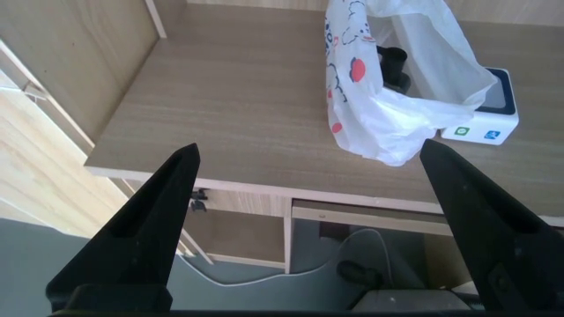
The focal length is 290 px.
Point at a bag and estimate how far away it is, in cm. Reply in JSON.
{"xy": [379, 79], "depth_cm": 31.6}
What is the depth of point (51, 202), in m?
0.758
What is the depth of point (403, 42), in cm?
45.4
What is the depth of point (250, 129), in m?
0.479
